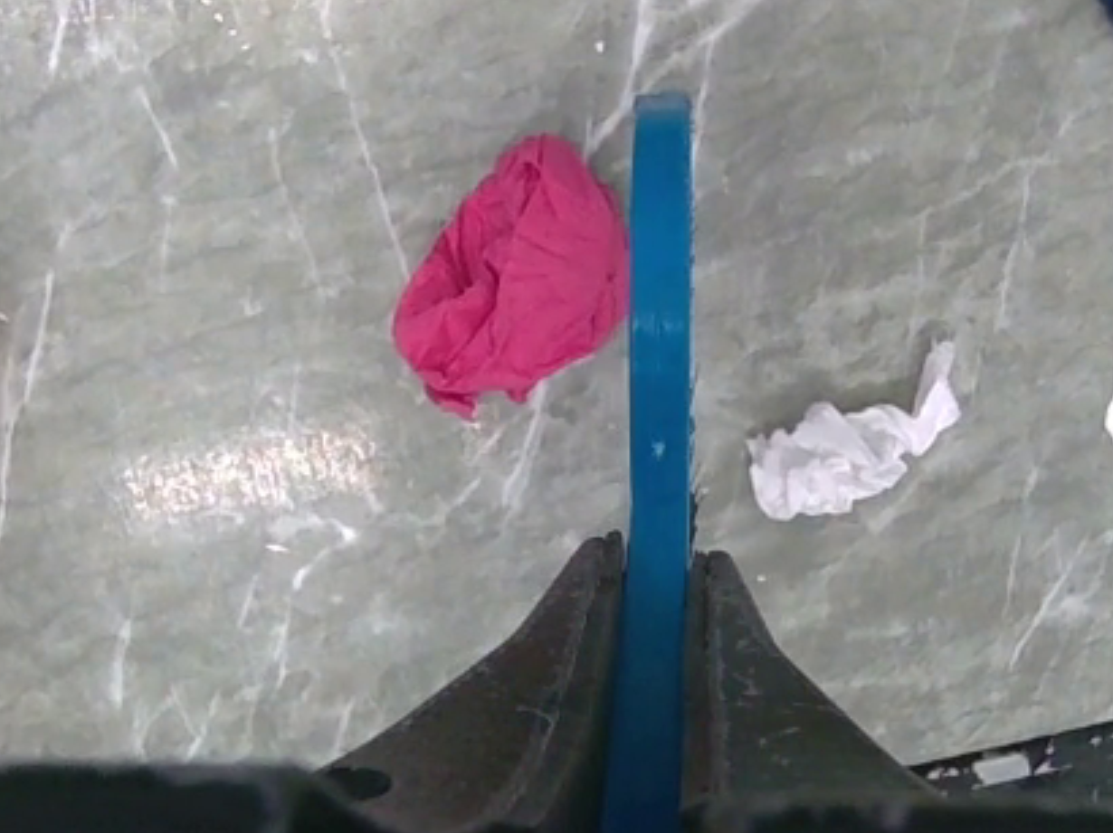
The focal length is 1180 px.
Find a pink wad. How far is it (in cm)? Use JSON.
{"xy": [511, 302], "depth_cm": 28.8}
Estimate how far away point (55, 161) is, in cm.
29.0
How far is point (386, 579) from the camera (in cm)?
34.2
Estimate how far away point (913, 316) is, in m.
0.355
